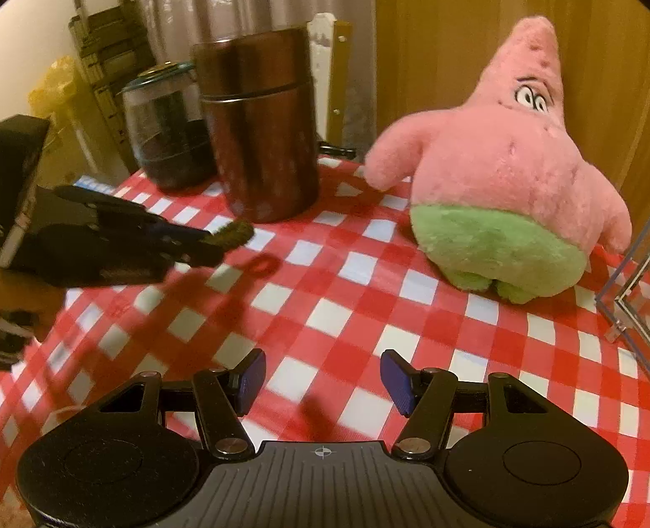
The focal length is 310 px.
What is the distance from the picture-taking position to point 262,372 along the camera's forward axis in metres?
0.121

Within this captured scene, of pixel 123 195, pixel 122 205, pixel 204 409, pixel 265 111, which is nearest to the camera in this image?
pixel 204 409

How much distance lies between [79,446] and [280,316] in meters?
0.194

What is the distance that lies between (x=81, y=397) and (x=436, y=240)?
1.031 feet

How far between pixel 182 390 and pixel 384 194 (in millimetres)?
294

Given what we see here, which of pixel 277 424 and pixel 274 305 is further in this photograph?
pixel 274 305

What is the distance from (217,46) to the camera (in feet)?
0.650

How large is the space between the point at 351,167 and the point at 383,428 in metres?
0.303

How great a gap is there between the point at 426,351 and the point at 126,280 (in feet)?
0.648

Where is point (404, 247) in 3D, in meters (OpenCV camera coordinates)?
(0.070, -0.015, 0.271)

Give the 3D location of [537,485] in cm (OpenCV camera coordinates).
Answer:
(3.8, 3.9, 3.5)

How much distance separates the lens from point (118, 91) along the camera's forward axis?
138.2 cm

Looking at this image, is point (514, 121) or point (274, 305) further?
point (274, 305)

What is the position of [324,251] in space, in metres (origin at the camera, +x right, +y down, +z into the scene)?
(-0.001, -0.011, 0.277)

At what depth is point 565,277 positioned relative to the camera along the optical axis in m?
0.180

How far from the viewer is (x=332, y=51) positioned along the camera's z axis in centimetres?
65.2

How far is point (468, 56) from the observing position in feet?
0.752

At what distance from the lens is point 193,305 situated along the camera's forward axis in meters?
0.250

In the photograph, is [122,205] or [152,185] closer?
[122,205]

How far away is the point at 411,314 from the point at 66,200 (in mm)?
276

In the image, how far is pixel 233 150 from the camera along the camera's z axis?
26.7cm

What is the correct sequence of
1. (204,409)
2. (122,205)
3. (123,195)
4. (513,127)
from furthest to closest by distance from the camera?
(123,195)
(122,205)
(513,127)
(204,409)

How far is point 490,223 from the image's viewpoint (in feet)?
0.580
